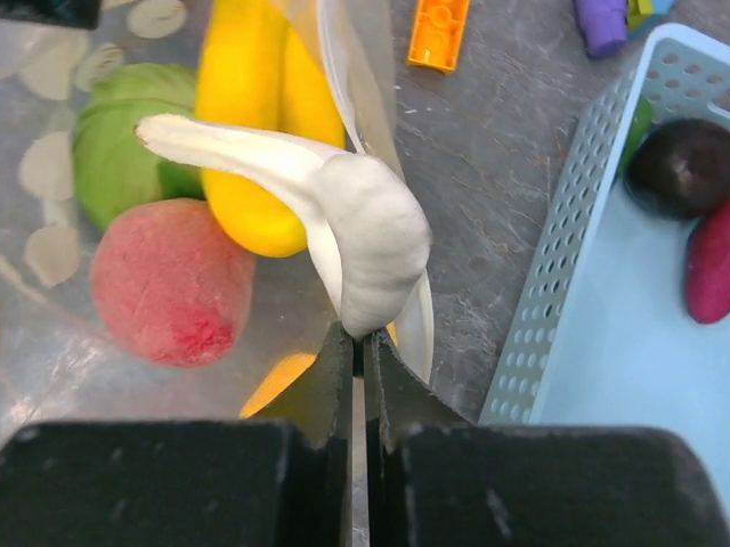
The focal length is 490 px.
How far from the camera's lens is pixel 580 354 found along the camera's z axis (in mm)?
330

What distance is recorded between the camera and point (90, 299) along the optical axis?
0.296m

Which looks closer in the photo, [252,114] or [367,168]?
[367,168]

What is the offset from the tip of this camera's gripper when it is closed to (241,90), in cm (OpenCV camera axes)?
(-4.8, -9.0, 4.7)

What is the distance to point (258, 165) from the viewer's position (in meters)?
0.124

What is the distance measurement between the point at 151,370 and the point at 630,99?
0.315 m

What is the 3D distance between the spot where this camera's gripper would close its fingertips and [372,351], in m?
0.034

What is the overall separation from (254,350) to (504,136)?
0.734 feet

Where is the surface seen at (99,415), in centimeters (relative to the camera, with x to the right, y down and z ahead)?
(-15.6, 8.3, 28.8)

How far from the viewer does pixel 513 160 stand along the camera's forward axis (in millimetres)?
345

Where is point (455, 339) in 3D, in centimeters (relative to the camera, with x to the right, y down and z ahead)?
(5.9, 4.3, 32.3)

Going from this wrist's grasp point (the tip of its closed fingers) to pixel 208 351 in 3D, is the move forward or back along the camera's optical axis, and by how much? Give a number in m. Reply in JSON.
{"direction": "forward", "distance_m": 0.057}

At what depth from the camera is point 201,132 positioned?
0.433 feet

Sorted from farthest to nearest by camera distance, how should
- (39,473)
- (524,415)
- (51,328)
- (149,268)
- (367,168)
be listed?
(51,328) > (524,415) > (149,268) > (367,168) > (39,473)

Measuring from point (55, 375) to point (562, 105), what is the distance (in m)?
0.379

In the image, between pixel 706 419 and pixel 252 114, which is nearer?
pixel 252 114

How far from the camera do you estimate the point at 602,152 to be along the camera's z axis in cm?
28.3

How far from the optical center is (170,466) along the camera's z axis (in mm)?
32

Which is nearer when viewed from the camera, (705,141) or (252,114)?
(252,114)

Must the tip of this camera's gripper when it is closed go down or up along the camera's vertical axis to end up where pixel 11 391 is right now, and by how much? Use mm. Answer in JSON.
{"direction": "down", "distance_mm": 51}

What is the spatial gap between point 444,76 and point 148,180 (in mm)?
214

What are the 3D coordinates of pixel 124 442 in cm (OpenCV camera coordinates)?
(-1.6, 1.1, 3.3)

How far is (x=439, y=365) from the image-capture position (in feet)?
1.047

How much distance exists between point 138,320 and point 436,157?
8.70 inches

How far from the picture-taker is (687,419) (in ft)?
1.100

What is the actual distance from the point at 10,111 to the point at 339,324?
0.293m

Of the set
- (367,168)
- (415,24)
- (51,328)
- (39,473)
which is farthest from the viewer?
(415,24)
